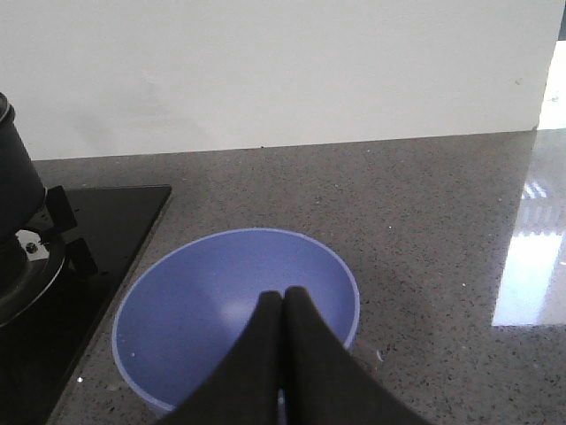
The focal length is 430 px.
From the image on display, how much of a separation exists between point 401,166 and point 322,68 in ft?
0.52

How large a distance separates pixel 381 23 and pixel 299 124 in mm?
161

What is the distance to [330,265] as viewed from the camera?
298 millimetres

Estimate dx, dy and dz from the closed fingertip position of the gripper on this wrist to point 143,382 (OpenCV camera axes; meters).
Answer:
(-0.081, 0.069, 0.127)

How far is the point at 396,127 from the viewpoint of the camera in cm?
58.6

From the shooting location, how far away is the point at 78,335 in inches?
13.78

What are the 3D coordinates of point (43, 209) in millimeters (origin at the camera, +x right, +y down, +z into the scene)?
(-250, 6, 450)

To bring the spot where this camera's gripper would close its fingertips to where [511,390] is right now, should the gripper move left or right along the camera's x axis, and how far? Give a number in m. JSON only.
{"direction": "right", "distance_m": 0.144}

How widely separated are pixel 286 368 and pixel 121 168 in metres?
0.56

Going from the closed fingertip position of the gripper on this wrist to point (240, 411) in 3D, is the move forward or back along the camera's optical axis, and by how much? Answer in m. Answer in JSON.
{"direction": "back", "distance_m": 0.054}

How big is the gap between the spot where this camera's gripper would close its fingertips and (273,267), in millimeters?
210

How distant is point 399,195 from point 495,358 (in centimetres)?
21.6

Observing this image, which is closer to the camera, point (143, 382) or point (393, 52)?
point (143, 382)

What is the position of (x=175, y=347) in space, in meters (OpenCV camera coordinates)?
(-0.075, 0.098, 0.295)

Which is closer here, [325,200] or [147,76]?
[325,200]

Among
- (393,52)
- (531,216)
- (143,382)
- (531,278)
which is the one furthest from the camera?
(393,52)

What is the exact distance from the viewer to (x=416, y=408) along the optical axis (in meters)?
0.28

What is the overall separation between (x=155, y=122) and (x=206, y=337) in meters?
0.37

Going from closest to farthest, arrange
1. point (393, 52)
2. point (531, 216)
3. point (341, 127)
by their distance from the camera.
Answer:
point (531, 216), point (393, 52), point (341, 127)

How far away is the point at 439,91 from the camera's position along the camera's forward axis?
1.815 feet

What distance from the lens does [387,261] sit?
1.288 ft

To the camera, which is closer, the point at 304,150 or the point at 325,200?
the point at 325,200

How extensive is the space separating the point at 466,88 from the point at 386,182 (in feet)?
0.55

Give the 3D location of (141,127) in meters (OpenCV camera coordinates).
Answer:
(-0.203, -0.106, 0.606)

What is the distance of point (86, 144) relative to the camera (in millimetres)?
627

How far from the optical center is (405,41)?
520mm

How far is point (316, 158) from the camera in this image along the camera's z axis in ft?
1.86
